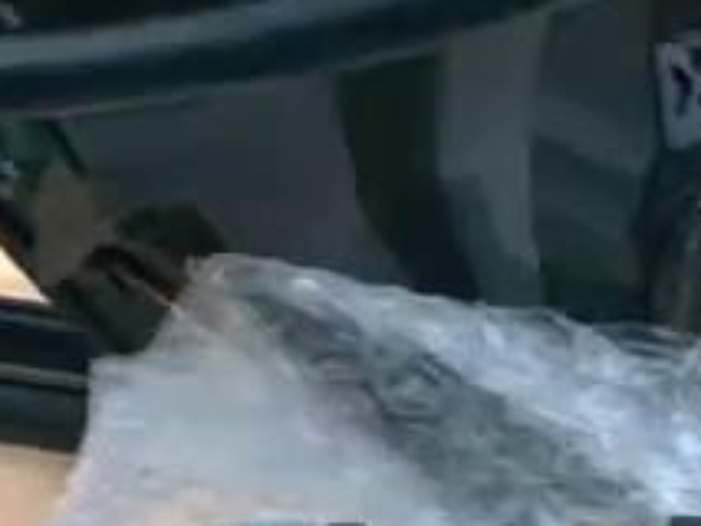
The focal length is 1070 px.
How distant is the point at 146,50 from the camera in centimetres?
8.7

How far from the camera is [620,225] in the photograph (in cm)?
34.4

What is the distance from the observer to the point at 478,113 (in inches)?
5.75

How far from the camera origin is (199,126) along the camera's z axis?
13.3 centimetres

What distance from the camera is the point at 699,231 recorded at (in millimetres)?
356

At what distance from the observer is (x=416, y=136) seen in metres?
0.145

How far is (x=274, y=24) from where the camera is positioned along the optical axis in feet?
0.282

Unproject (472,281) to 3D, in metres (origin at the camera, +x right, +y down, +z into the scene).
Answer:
(0.018, 0.003, 0.155)

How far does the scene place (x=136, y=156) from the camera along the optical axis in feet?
0.432

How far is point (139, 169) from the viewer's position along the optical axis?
0.434ft
